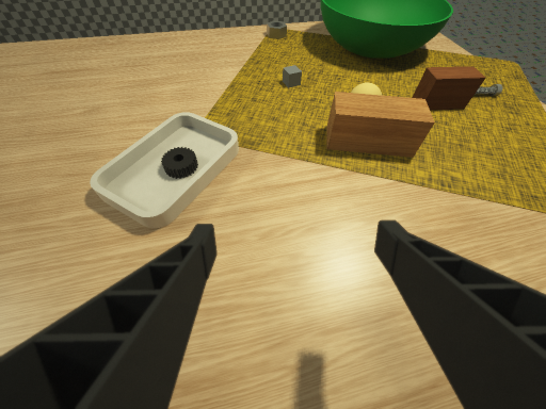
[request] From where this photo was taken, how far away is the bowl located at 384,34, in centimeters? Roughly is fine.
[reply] Roughly 35 cm
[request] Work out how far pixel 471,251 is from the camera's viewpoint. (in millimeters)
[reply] Roughly 222 mm
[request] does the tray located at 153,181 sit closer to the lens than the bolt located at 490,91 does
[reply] Yep
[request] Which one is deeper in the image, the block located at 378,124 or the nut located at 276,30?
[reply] The nut
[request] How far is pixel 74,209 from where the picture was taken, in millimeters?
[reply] Roughly 239 mm
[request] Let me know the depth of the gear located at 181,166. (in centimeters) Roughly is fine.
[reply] Roughly 25 cm
